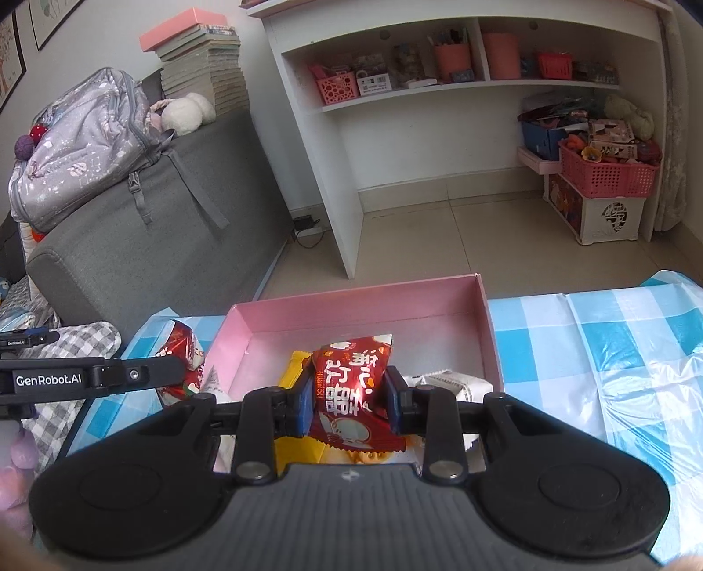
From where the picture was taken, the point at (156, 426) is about 7 centimetres away.
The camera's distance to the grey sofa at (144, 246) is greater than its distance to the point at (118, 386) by 39 centimetres.
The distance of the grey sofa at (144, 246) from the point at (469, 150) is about 103 centimetres.
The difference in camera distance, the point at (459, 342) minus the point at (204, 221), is -41 centimetres.
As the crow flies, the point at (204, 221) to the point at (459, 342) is 63 centimetres.
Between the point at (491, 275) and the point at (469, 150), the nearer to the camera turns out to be the point at (491, 275).
